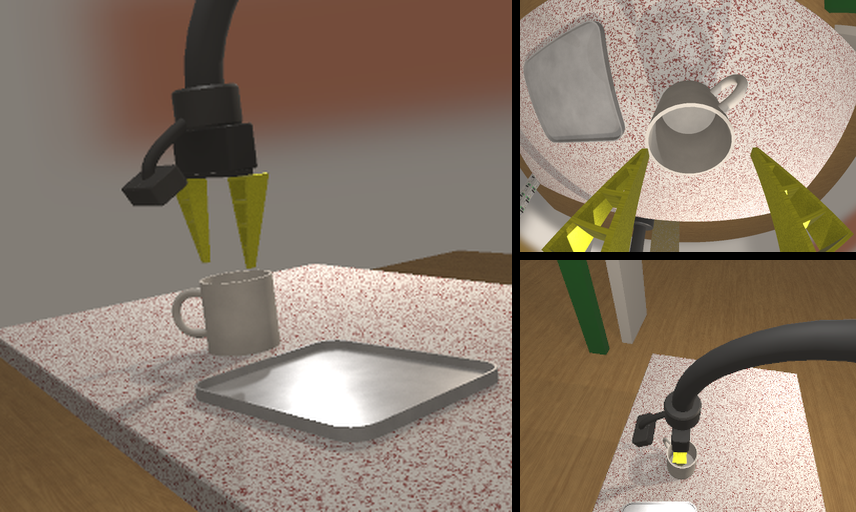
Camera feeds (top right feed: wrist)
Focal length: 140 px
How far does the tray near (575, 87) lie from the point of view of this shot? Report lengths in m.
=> 0.162m from the camera.
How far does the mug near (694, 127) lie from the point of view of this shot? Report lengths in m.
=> 0.200m from the camera.
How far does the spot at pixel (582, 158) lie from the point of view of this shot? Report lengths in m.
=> 0.240m from the camera.
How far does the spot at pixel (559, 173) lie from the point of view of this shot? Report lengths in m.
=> 0.278m from the camera.
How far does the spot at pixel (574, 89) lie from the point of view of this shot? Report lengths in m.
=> 0.163m from the camera.
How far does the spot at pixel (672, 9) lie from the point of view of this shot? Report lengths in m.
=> 0.124m from the camera.
